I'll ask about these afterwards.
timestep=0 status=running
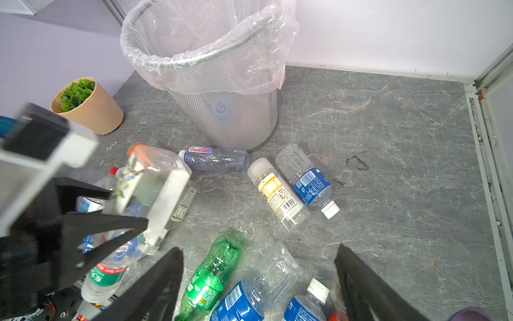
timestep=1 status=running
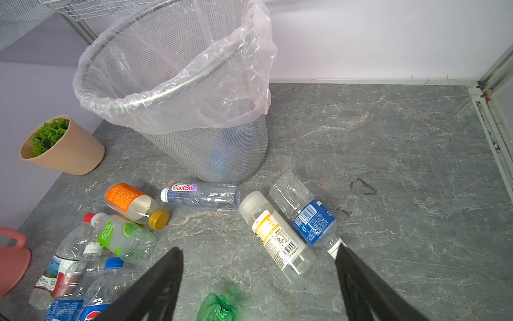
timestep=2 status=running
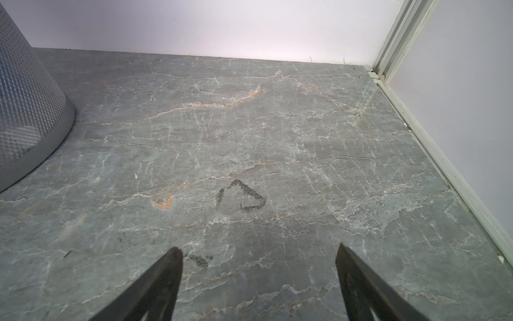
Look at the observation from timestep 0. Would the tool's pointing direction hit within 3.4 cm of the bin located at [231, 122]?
no
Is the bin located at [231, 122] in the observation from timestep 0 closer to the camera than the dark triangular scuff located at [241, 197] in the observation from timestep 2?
no
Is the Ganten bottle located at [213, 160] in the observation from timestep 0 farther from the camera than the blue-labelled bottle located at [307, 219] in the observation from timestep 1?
yes
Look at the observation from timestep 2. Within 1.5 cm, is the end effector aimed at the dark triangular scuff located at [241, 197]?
no
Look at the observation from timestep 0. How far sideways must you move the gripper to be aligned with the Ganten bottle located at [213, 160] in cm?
left by 10.3 cm
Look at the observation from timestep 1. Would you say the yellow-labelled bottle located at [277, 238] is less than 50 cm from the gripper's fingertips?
yes
